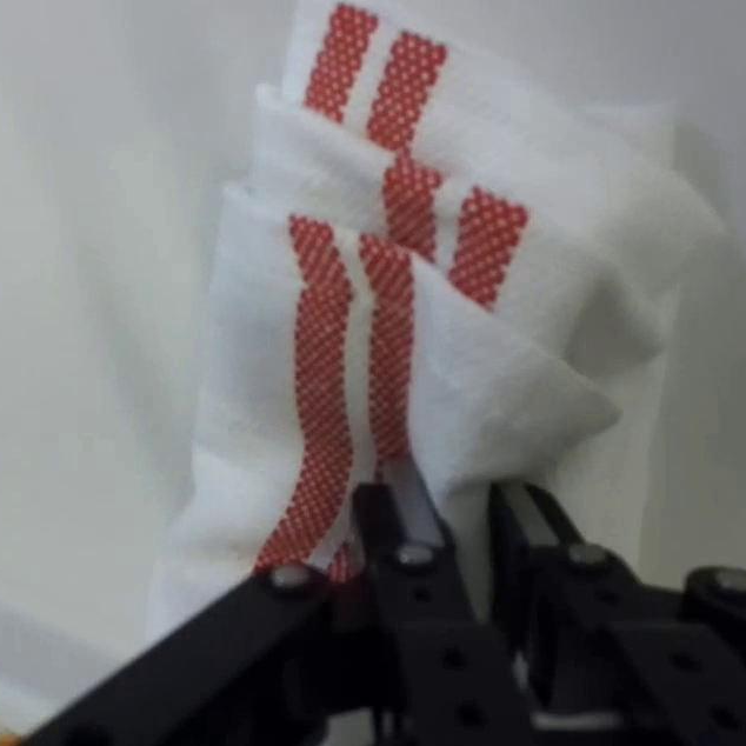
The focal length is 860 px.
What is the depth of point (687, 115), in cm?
16.4
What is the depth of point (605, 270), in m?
0.14
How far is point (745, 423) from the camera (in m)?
0.17
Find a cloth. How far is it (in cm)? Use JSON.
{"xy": [459, 237], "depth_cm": 14.3}
